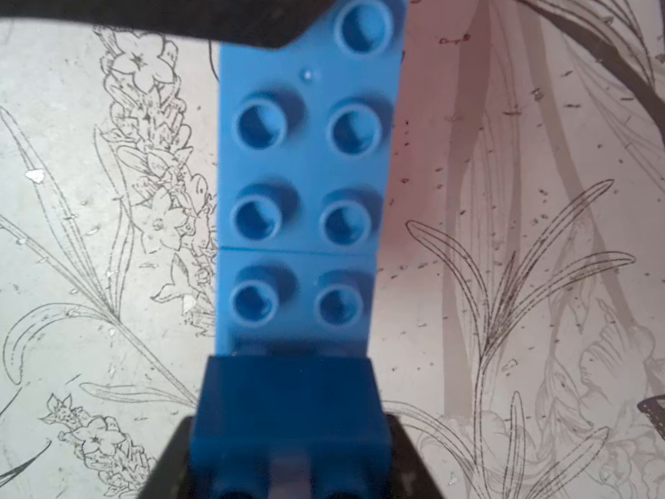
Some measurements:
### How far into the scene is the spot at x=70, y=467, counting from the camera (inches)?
8.2 in

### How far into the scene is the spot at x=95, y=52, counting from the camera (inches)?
5.7 in

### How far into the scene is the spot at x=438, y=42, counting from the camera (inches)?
6.0 in

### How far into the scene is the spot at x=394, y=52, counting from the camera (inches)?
3.0 in

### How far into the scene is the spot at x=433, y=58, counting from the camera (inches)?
6.1 in

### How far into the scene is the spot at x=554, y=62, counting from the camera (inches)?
6.3 in

